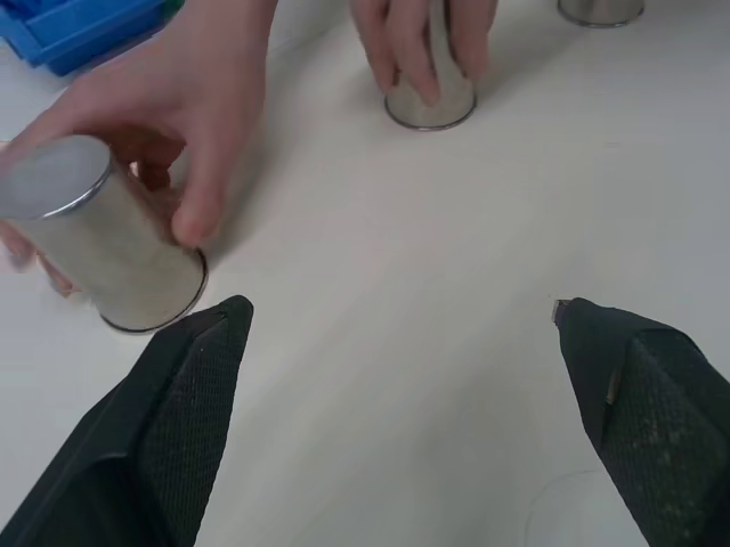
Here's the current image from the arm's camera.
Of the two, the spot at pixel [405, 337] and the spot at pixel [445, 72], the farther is the spot at pixel [445, 72].
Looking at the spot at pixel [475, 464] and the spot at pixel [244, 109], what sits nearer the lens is the spot at pixel [475, 464].
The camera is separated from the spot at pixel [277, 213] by 10in.
